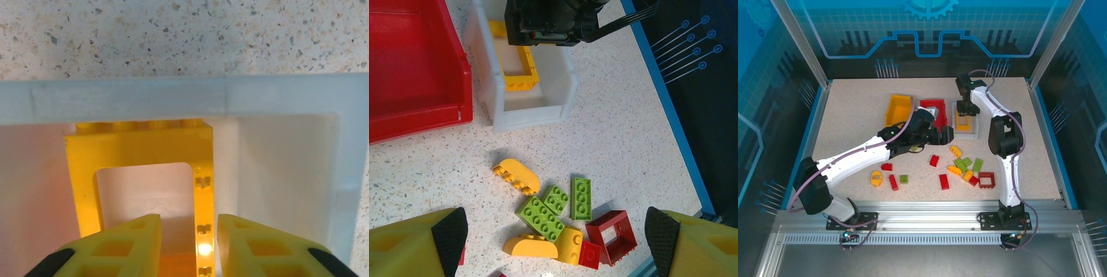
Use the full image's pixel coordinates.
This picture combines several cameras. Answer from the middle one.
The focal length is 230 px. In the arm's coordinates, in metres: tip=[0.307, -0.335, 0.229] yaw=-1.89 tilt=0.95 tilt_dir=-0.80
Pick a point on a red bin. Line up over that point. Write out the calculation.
Red bin: pixel (409, 69)
Spot straight below the gripper: (460, 216)
Offset right in the picture ≈ -0.084 m
Offset up in the picture ≈ 0.172 m
Picture right, in the arm's axes = (cos(yaw), sin(yaw)) = (cos(-1.89), sin(-1.89)) = (-0.314, -0.949)
Picture up, in the arm's axes = (-sin(yaw), cos(yaw)) = (0.949, -0.314)
Move = offset right × picture right + offset up × picture up = -0.084 × (-0.314, -0.949) + 0.172 × (0.949, -0.314) = (0.190, 0.026) m
Target = tip + move = (0.307, -0.335) + (0.190, 0.026) = (0.497, -0.309) m
Distance to move = √(0.190² + 0.026²) = 0.192 m
Lined up already (within 0.02 m)? 0.192 ≥ 0.02, so no
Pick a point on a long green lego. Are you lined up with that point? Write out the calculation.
Long green lego: pixel (580, 198)
Spot straight below the gripper: (460, 216)
Offset right in the picture ≈ 0.176 m
Offset up in the picture ≈ 0.030 m
Picture right, in the arm's axes = (cos(yaw), sin(yaw)) = (cos(-1.89), sin(-1.89)) = (-0.314, -0.949)
Picture up, in the arm's axes = (-sin(yaw), cos(yaw)) = (0.949, -0.314)
Move = offset right × picture right + offset up × picture up = 0.176 × (-0.314, -0.949) + 0.030 × (0.949, -0.314) = (-0.027, -0.176) m
Target = tip + move = (0.307, -0.335) + (-0.027, -0.176) = (0.280, -0.511) m
Distance to move = √((-0.027)² + (-0.176)²) = 0.178 m
Lined up (within 0.02 m)? 0.178 ≥ 0.02, so no
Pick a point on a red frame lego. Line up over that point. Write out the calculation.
Red frame lego: pixel (611, 235)
Spot straight below the gripper: (460, 216)
Offset right in the picture ≈ 0.242 m
Offset up in the picture ≈ -0.028 m
Picture right, in the arm's axes = (cos(yaw), sin(yaw)) = (cos(-1.89), sin(-1.89)) = (-0.314, -0.949)
Picture up, in the arm's axes = (-sin(yaw), cos(yaw)) = (0.949, -0.314)
Move = offset right × picture right + offset up × picture up = 0.242 × (-0.314, -0.949) + (-0.028) × (0.949, -0.314) = (-0.103, -0.221) m
Target = tip + move = (0.307, -0.335) + (-0.103, -0.221) = (0.204, -0.556) m
Distance to move = √((-0.103)² + (-0.221)²) = 0.244 m
Lined up already (within 0.02 m)? 0.244 ≥ 0.02, so no
